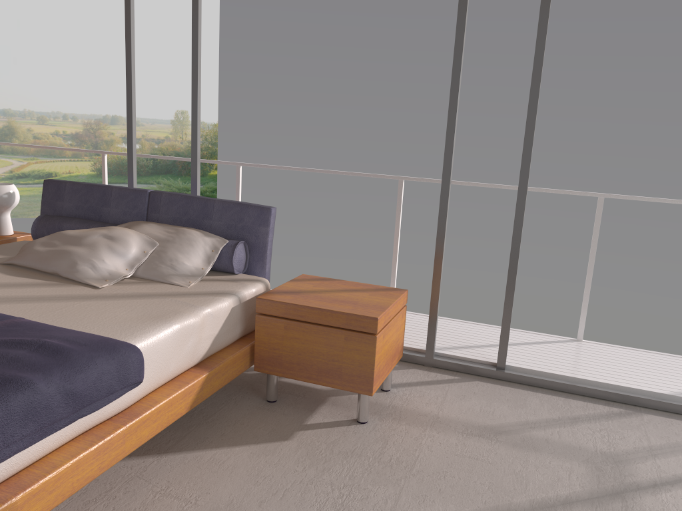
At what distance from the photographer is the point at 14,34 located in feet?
63.9

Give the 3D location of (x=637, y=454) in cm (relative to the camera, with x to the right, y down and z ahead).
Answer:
(137, 92, 274)

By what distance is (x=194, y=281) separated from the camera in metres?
3.04

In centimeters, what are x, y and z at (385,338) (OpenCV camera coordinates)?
(21, 40, 285)

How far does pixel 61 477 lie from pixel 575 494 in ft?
6.34

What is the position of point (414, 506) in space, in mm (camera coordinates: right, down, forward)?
(281, 962, 2259)

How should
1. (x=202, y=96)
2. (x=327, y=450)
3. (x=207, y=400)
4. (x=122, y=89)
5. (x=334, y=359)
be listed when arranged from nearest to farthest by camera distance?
1. (x=327, y=450)
2. (x=334, y=359)
3. (x=207, y=400)
4. (x=122, y=89)
5. (x=202, y=96)

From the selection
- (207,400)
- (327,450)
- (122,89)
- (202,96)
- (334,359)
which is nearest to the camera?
(327,450)

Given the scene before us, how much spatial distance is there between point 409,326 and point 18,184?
66.5ft

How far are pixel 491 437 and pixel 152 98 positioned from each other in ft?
71.5

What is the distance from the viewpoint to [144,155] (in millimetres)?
4987

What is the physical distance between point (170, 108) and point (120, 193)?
2015cm

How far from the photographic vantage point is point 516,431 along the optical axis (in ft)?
9.47

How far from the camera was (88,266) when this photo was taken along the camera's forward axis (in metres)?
2.99

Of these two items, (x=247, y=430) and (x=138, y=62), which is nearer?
(x=247, y=430)

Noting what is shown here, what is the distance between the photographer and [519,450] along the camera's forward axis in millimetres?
2716

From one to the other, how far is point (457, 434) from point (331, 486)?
2.48ft

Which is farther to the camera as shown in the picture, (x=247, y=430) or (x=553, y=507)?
(x=247, y=430)

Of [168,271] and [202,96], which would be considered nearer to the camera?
[168,271]

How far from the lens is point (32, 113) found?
20214 mm

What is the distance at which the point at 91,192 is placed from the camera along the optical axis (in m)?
3.75

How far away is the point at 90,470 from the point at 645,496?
7.04ft

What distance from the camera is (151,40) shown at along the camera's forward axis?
21609mm
